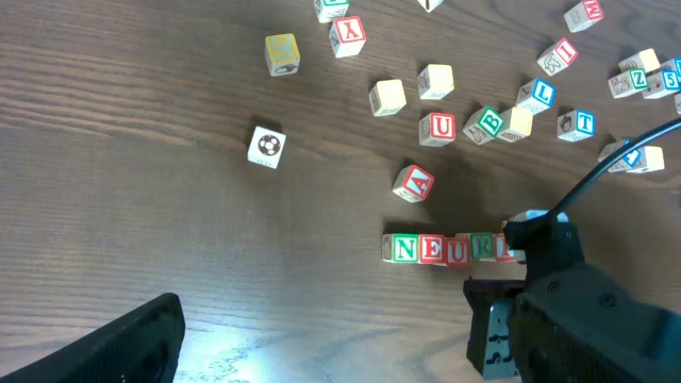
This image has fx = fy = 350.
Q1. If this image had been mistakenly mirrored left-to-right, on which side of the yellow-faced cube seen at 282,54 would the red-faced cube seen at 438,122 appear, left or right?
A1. left

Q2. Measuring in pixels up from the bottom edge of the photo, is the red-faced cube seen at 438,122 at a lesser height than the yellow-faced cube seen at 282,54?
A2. yes

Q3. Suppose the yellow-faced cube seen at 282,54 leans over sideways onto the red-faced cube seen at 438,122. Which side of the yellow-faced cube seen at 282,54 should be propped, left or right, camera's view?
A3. right

